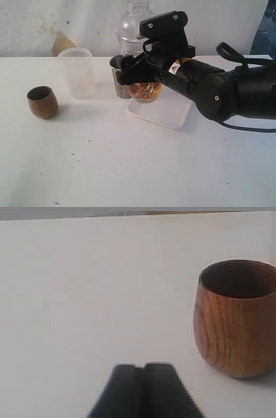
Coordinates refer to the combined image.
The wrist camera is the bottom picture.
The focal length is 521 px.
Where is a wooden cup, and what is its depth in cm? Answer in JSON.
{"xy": [242, 317], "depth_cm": 38.2}
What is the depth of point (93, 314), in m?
0.517
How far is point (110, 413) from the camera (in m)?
0.091
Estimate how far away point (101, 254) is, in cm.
64.0
